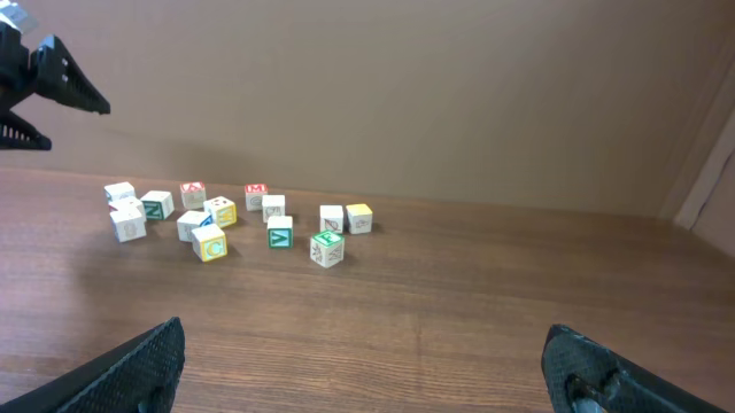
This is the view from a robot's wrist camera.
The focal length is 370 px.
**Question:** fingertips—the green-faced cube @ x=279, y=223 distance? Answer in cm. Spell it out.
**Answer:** thirty-nine centimetres

